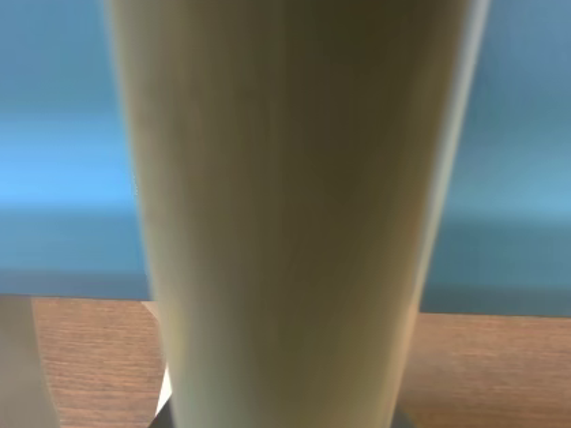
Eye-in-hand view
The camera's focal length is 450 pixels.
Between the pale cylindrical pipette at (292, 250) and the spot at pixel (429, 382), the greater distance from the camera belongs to the spot at pixel (429, 382).
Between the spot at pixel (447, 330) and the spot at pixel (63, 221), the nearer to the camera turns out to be the spot at pixel (63, 221).
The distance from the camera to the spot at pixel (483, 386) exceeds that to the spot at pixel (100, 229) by 21.1 centimeters.
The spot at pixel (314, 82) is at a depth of 4.1 centimeters.
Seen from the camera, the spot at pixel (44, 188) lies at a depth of 5.9 centimeters.
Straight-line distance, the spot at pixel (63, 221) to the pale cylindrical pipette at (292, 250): 3.3 centimeters.
